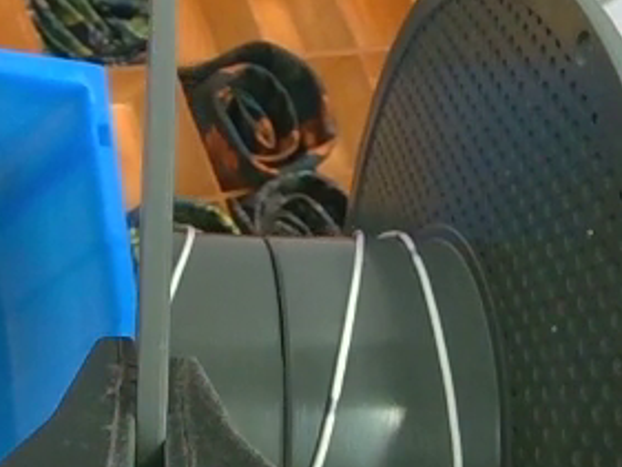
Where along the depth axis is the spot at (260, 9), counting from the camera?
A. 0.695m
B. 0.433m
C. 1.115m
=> A
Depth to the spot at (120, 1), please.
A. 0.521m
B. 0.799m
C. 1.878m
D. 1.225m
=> A
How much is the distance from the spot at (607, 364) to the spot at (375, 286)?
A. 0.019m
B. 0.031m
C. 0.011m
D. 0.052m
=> D
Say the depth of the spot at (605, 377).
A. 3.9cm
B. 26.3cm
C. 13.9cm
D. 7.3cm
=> C
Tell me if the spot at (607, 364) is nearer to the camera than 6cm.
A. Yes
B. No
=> B
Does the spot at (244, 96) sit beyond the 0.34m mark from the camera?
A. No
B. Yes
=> B
